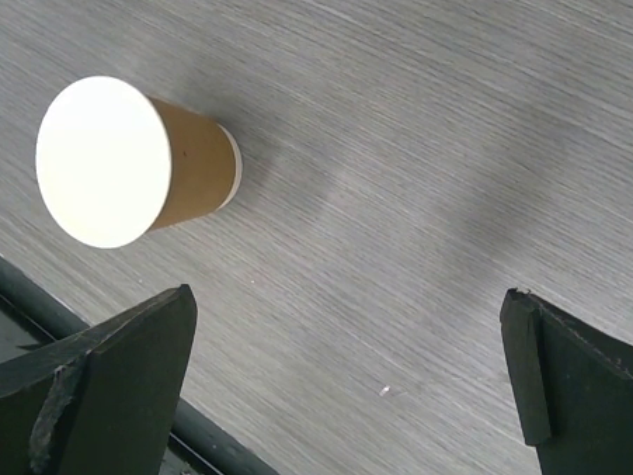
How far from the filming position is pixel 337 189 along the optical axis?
0.338 m

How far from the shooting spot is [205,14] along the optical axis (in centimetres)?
36.5

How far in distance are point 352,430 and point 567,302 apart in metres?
0.155

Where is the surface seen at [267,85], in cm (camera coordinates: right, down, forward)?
(-3.1, -9.6, 35.1)

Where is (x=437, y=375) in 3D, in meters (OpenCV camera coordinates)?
(0.072, 0.083, 0.323)

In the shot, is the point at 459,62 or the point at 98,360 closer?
the point at 98,360

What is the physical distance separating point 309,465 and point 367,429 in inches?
2.02

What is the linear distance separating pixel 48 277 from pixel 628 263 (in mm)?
409

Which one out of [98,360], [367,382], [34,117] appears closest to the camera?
[98,360]

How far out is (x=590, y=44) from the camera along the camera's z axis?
0.274 metres

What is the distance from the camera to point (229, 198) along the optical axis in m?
0.364

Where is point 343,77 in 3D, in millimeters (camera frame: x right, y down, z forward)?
(16, -96, 330)

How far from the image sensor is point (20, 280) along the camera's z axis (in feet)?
1.539

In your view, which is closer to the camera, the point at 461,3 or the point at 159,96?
the point at 461,3

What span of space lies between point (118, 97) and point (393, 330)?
0.655ft

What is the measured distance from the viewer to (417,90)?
0.313 meters

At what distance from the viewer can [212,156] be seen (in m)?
0.324

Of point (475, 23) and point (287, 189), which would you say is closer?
point (475, 23)

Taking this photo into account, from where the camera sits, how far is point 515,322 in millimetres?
145

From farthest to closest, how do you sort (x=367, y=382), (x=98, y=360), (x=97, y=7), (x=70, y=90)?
(x=97, y=7)
(x=367, y=382)
(x=70, y=90)
(x=98, y=360)

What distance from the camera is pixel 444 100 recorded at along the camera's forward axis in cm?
30.7

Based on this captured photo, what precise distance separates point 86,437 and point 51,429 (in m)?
0.011

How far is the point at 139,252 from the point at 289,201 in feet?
0.414
